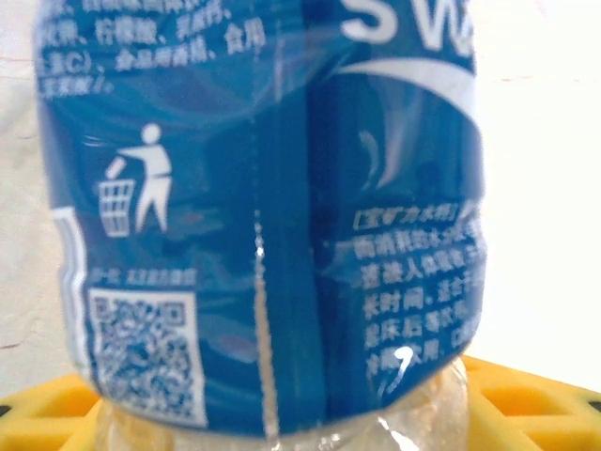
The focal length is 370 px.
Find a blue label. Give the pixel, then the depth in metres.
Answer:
(283, 188), 0.053 metres

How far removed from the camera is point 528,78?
9.4cm

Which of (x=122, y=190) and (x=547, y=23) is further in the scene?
(x=547, y=23)

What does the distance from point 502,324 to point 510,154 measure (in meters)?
0.045

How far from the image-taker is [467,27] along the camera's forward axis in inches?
3.54

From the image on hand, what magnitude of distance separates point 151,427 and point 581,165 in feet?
0.373

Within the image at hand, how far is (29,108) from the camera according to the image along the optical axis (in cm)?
9.4

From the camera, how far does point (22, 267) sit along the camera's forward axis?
0.314ft

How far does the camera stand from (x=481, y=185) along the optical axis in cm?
9.3

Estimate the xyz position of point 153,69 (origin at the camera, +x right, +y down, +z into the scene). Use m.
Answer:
(-0.022, -0.024, 0.057)

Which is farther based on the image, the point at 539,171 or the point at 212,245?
the point at 539,171

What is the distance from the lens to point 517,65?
0.093 m

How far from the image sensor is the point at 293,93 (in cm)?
5.3

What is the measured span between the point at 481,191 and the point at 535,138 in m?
0.020

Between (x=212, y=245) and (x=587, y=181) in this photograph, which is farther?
(x=587, y=181)

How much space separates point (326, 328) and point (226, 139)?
0.030 metres

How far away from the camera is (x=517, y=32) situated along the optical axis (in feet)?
0.305

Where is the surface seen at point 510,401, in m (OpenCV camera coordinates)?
(0.037, 0.030, 0.063)
